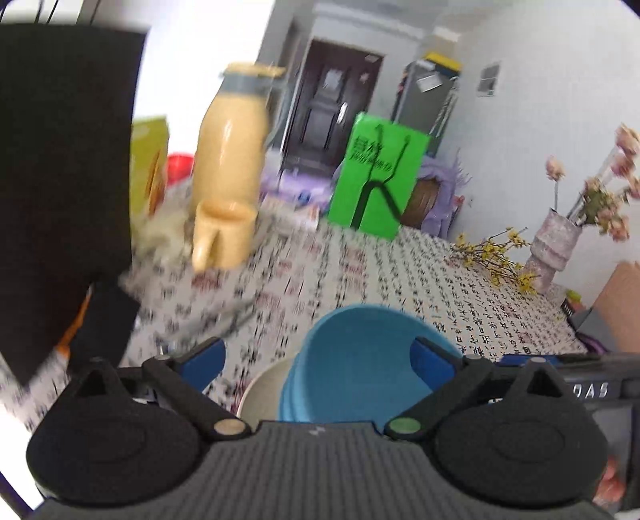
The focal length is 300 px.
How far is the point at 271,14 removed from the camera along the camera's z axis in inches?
79.48

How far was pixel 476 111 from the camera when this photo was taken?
6.778ft

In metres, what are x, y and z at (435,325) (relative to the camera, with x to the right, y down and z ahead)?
(0.190, 0.096, 0.457)

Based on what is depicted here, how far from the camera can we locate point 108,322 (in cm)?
26.5

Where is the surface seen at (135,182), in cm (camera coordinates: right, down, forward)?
(-28.7, -13.1, 39.2)

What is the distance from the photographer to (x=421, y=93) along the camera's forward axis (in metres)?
2.64

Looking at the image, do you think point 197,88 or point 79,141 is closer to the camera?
point 79,141

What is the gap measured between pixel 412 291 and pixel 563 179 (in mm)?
1200

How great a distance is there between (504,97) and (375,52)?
3073mm

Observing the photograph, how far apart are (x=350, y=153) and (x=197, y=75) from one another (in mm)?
2575

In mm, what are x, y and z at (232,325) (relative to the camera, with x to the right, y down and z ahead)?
(-104, 71, 344)

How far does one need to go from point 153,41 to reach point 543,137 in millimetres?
3432

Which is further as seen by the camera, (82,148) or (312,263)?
(312,263)

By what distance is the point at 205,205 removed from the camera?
0.45 m

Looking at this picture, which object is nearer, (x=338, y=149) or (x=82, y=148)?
(x=82, y=148)

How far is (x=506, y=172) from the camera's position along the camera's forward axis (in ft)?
5.12

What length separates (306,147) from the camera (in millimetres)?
4703

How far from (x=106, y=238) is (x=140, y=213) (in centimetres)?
14.8

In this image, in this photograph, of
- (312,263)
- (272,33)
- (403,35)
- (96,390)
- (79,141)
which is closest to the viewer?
(96,390)

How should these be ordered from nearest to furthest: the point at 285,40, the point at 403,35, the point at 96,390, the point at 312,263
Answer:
1. the point at 96,390
2. the point at 312,263
3. the point at 285,40
4. the point at 403,35

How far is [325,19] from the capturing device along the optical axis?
3.55m

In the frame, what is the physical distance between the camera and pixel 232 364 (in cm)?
29.8

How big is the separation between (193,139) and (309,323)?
9.397ft
